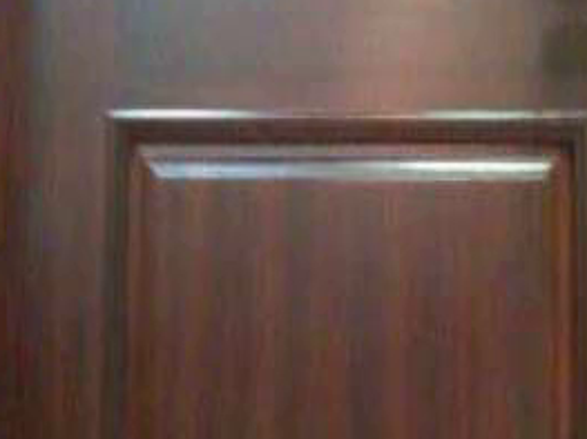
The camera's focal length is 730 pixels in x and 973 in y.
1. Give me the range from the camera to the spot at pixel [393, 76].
27.1 inches
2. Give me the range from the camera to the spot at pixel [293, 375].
26.6 inches
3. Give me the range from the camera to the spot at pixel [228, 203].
27.2 inches
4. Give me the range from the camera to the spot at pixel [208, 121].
27.4 inches
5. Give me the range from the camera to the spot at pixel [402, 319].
26.4 inches
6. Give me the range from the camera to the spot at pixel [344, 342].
26.5 inches
